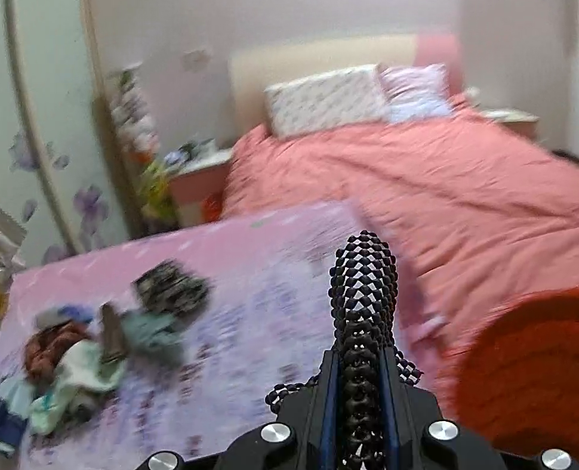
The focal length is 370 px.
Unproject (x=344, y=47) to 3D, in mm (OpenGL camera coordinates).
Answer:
(290, 1166, -2060)

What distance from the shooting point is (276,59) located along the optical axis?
81.99 inches

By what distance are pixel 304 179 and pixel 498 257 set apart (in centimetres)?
87.0

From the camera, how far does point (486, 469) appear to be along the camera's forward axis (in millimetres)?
52

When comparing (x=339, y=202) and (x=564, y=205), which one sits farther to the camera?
(x=564, y=205)

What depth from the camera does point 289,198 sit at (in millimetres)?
1316

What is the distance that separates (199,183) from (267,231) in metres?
1.697

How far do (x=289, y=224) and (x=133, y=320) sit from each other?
258 mm

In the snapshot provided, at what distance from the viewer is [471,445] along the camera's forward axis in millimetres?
60

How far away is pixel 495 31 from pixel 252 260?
2.634m

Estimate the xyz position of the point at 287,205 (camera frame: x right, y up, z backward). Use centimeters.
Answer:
(-0.8, 10.0, -125.8)

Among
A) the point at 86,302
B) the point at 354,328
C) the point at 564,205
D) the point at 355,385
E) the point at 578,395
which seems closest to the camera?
the point at 355,385

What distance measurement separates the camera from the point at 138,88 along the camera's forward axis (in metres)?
2.031

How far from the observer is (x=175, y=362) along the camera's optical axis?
1.051 feet

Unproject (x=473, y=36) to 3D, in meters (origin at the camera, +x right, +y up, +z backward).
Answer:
(1.193, 1.431, -2.073)

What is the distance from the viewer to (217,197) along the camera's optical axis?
212.2 cm

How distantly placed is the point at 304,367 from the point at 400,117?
6.562 ft

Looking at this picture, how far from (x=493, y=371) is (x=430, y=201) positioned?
842 millimetres

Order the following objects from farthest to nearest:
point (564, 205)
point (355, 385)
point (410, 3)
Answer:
point (410, 3), point (564, 205), point (355, 385)

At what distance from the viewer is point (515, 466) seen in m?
0.055

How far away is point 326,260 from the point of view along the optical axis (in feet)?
1.382

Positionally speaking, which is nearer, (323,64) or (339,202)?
(339,202)

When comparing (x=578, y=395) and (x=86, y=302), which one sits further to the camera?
(x=86, y=302)
